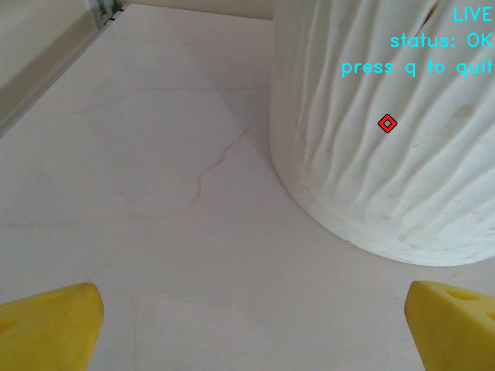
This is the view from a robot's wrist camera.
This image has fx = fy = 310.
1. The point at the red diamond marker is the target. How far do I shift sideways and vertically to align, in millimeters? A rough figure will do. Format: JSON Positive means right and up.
{"right_mm": 55, "up_mm": 41}
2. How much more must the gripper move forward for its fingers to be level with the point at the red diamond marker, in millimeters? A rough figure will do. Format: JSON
{"answer_mm": 54}
